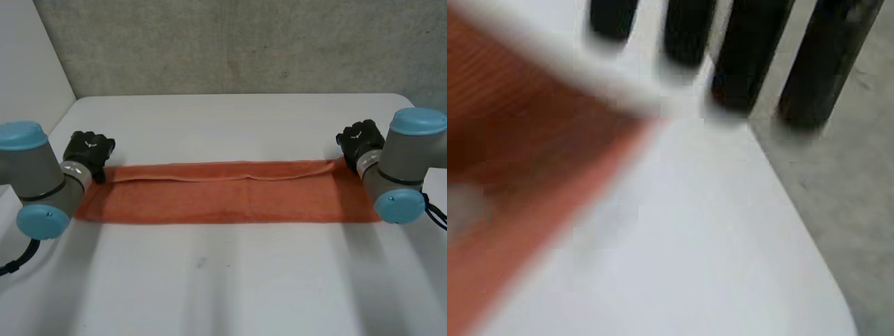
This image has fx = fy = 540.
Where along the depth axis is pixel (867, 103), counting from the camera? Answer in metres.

about 0.52 m

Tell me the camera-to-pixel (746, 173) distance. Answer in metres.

about 0.47 m

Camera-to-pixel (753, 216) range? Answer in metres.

about 0.42 m

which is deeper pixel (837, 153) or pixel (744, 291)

pixel (837, 153)

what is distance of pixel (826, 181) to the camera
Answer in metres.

about 0.55 m

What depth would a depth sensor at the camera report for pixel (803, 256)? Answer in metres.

about 0.51 m

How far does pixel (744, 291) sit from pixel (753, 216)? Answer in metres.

about 0.10 m

